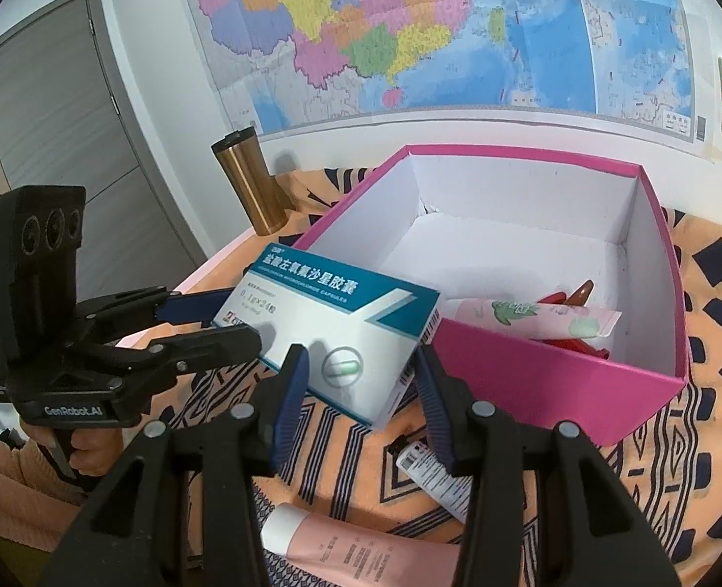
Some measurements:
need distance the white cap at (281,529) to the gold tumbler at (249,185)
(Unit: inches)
19.1 inches
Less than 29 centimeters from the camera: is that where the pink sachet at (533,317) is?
yes
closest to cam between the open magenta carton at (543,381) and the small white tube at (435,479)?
the open magenta carton
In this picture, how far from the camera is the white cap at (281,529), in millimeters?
148 millimeters
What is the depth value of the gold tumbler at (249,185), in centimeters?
46.7 centimeters
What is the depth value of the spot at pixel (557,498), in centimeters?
4.7 centimeters
